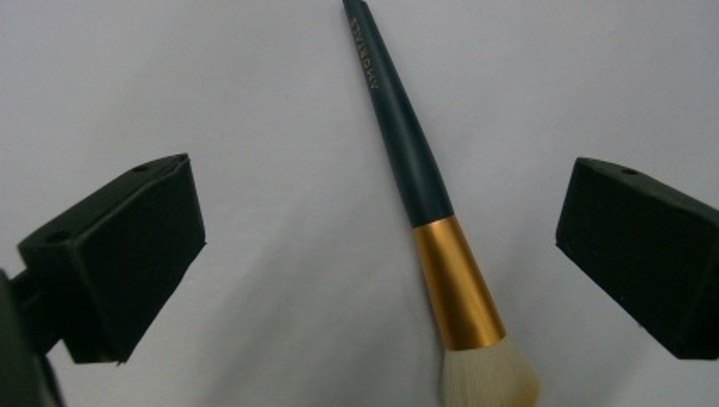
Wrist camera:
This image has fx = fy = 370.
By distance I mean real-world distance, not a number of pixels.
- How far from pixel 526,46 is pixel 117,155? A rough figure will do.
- Between pixel 117,155 and pixel 526,46, the distance is 7 inches.
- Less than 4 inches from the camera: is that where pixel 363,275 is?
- no
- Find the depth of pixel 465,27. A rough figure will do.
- Pixel 465,27 is at a depth of 6 inches.
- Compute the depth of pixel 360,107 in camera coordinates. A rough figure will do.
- Along the camera's viewing axis, pixel 360,107 is 6 inches out.
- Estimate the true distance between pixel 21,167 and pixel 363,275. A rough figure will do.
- Pixel 363,275 lies at a distance from pixel 21,167 of about 6 inches.
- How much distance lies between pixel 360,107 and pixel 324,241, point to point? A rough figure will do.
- Pixel 360,107 and pixel 324,241 are 2 inches apart.
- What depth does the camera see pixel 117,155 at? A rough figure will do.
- The distance from the camera to pixel 117,155 is 6 inches.
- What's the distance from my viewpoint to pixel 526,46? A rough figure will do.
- The picture puts pixel 526,46 at a depth of 6 inches.
